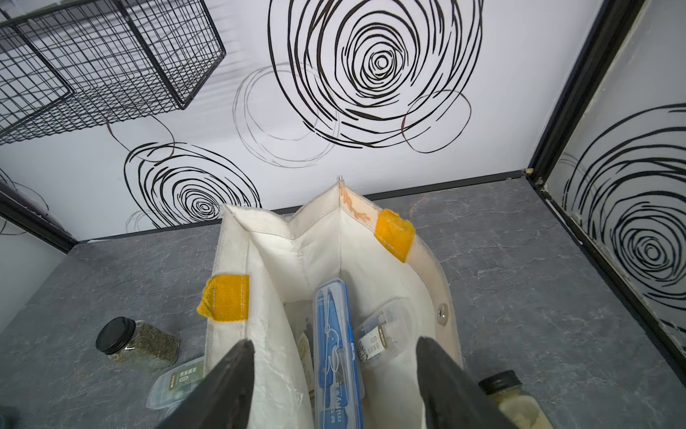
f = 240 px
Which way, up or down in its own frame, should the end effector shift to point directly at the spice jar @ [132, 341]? down
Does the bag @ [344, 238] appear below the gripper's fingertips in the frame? No.
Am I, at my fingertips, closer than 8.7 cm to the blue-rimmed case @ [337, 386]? No.
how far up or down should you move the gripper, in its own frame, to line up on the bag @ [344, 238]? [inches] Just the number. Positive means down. 2.8
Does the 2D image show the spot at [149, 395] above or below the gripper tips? Below.
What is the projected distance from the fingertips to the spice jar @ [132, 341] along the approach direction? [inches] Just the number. 6.1
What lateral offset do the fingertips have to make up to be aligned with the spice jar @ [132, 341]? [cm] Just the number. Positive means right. -28.1
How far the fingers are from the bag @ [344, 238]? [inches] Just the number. 8.0
